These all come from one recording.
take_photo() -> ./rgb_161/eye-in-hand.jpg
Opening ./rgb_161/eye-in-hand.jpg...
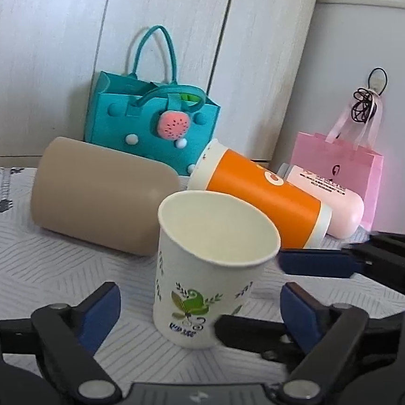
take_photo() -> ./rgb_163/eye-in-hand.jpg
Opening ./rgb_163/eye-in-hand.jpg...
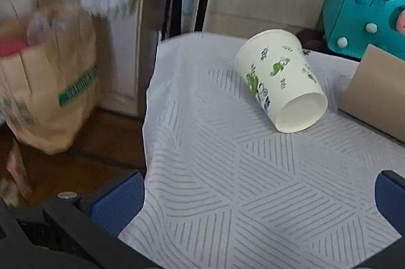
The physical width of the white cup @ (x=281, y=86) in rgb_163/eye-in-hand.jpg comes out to 6 centimeters.
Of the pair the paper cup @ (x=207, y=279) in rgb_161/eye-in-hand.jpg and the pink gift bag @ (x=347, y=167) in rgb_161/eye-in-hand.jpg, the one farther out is the pink gift bag.
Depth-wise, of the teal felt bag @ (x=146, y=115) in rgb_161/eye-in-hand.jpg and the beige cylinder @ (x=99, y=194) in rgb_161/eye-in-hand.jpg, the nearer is the beige cylinder.
